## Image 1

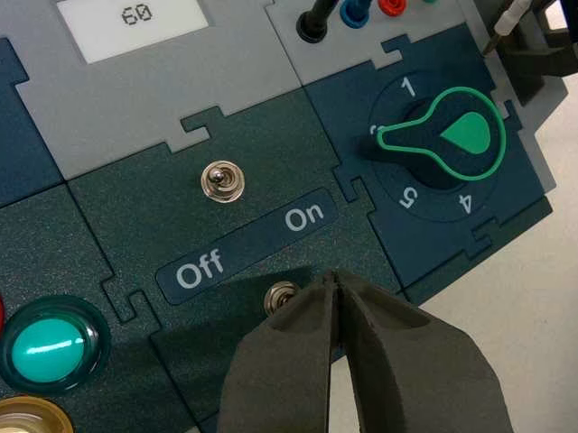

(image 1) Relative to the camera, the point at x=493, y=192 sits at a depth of 19.0 centimeters.
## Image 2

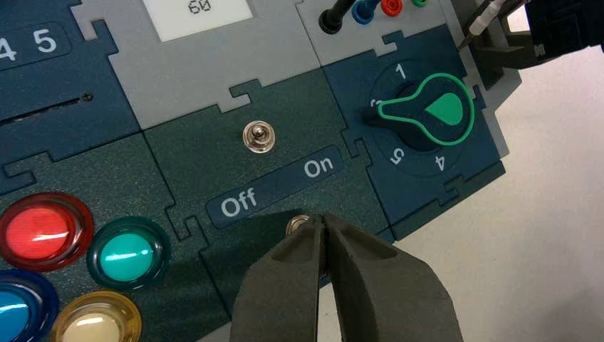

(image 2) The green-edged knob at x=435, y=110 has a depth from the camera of 17.0 centimeters.
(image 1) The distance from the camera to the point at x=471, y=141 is 16.4 centimeters.
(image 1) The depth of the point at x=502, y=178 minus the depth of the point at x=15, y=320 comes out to 6.2 centimeters.
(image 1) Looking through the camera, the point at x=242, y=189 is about 15.7 centimeters away.
